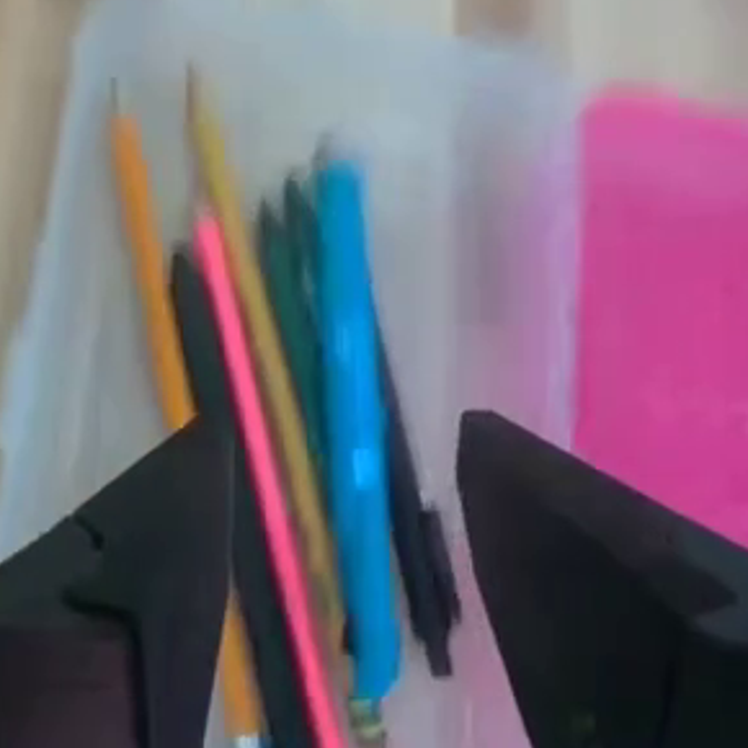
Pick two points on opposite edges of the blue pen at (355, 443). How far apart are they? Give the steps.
Real size ≈ 14.4 cm
Opposite edges: (335, 158), (374, 709)
Size in the image = sqrt((374 - 335)^2 + (709 - 158)^2) = 552 px
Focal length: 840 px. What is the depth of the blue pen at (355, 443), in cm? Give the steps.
Depth = focal length * real size / size in the image = 840 * 14.4 / 552 = 21.9 cm
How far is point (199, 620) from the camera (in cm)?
8.1
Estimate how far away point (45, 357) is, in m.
0.218
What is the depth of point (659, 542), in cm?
7.0
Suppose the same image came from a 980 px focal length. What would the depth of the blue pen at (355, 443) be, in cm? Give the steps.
Depth = focal length * real size / size in the image = 980 * 14.4 / 552 = 25.6 cm
